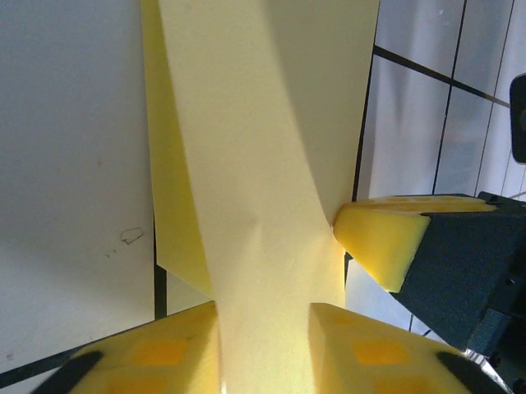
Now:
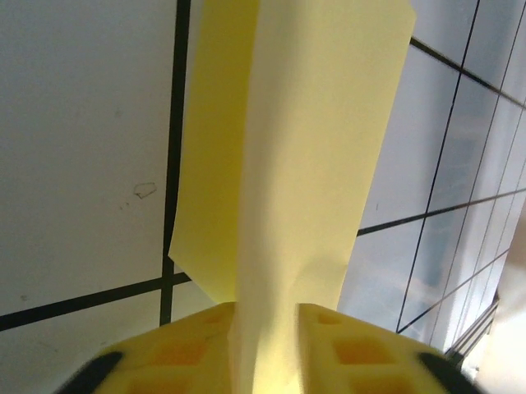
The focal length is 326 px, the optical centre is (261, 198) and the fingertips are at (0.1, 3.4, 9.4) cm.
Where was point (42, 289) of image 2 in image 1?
[30, 345]
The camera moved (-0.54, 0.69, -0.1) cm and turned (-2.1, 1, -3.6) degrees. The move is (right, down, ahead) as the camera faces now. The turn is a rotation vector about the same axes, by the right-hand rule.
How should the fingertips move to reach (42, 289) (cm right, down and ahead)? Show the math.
Same point in image 1: (30, 345)
Lens distortion: small
With the camera's turn undone = (30, 345) rotated by (2.1, -1, 3.6) degrees = (16, 318)
Parallax in y = 318 - 289 = 29 px
Pixels from centre = 318 - 198 = 120 px
Depth = (focal length * move down - pixels from centre * move ahead) / parallax = (326 * 0.69 - 120 * (-0.1)) / 29 = (224.94 - (-12)) / 29 = 236.94 / 29 = 8.2 cm
Right of the camera = (x - centre x) * depth / focal length = (42 - 261) * 8.2 / 326 = -5.5 cm
Down from the camera = (y - centre y) * depth / focal length = (289 - 198) * 8.2 / 326 = 2.3 cm
Offset = (right, down, depth) - fingertips = (-5.5, 2.3, 8.2) - (0.1, 3.4, 9.4) = (-5.6, -1.1, -1.2) cm
If I closed now, would that point be between the fingertips? no
